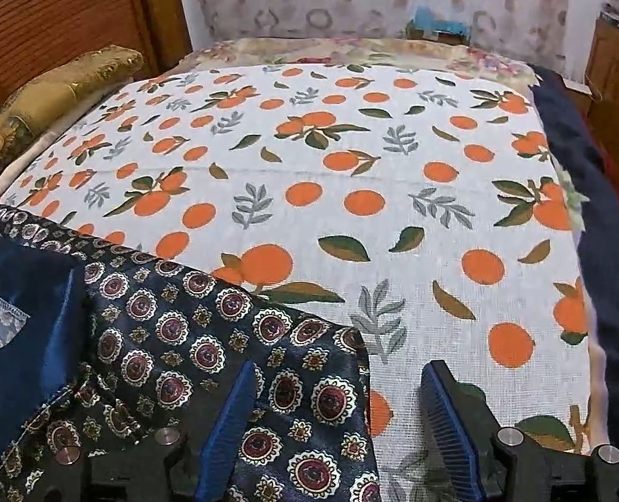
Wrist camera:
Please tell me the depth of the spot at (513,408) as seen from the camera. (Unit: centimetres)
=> It's 11.5 cm away.
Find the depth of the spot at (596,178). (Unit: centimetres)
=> Maybe 65.0 cm.
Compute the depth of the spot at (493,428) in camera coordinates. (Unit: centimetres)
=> Close to 7.6 cm.
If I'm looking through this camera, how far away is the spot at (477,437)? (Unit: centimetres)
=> Close to 7.3 cm.
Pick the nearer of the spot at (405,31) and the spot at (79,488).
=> It's the spot at (79,488).
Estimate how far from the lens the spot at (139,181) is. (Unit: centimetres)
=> Approximately 24.5 cm.
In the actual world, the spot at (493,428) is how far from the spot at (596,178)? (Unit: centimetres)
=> Roughly 87.7 cm in a straight line.
